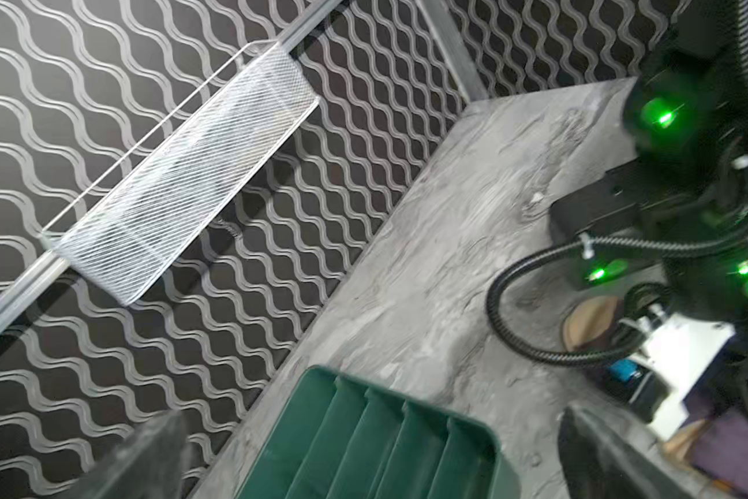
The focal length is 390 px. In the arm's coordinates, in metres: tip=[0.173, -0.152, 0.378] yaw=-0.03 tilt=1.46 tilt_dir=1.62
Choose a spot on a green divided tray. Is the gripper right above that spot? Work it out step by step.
Green divided tray: at (378, 493)
Where the gripper would land: below the picture
Gap right in the picture ~ -0.187 m
Gap up in the picture ~ 0.129 m
Picture right, in the arm's axes = (cos(yaw), sin(yaw)) = (cos(-0.03), sin(-0.03)) = (1.000, -0.030)
Picture up, in the arm's axes = (-sin(yaw), cos(yaw)) = (0.030, 1.000)
Move = gap right * picture right + gap up * picture up = -0.187 * (1.000, -0.030) + 0.129 * (0.030, 1.000) = (-0.183, 0.135) m
New position = tip + move = (0.173, -0.152) + (-0.183, 0.135) = (-0.010, -0.017) m
Distance to move = sqrt((-0.183)**2 + 0.135**2) = 0.227 m
Lined up (within 0.02 m)? 0.227 >= 0.02, so no
